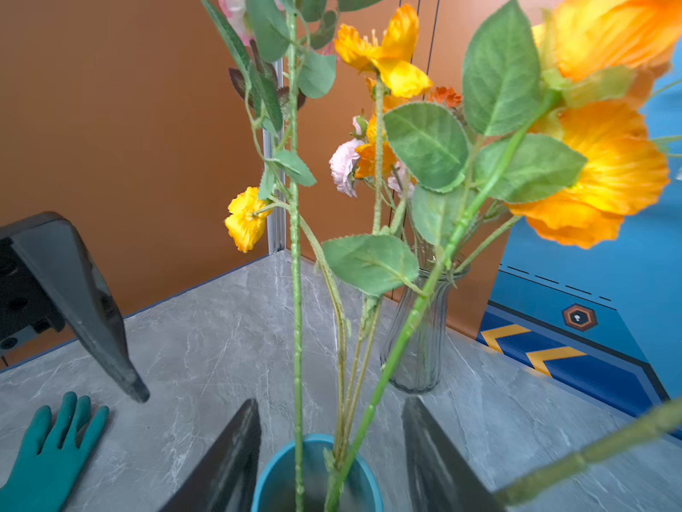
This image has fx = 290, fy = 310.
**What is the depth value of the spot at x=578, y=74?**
133 millimeters

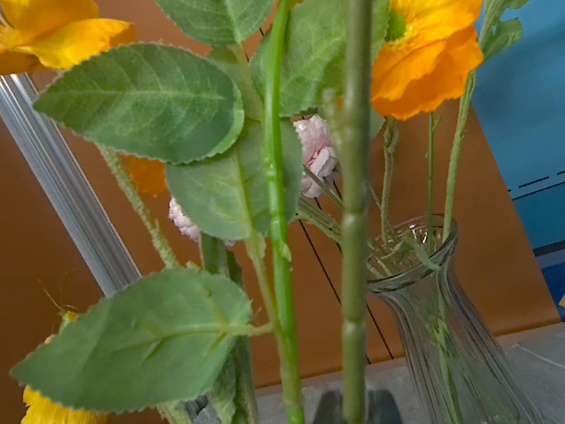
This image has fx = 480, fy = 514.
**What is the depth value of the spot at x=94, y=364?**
126 millimeters

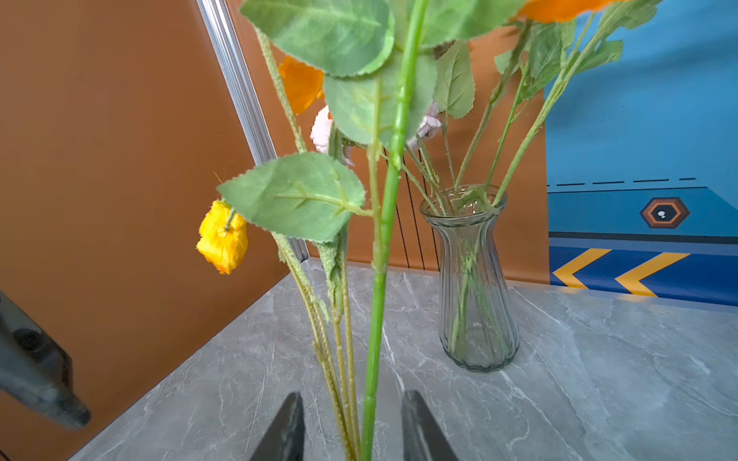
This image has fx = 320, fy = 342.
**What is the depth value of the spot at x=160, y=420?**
481 millimeters

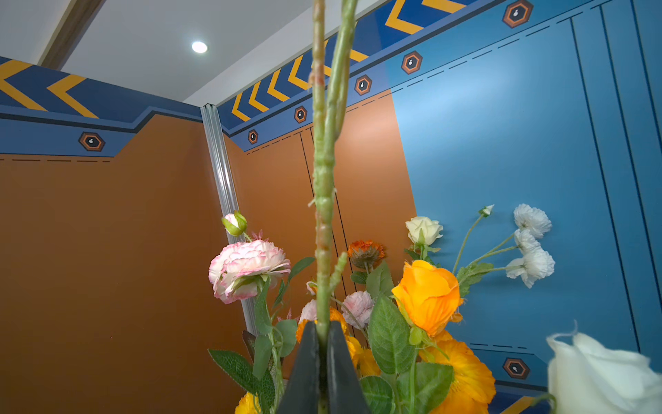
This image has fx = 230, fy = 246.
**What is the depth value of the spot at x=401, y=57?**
549 millimeters

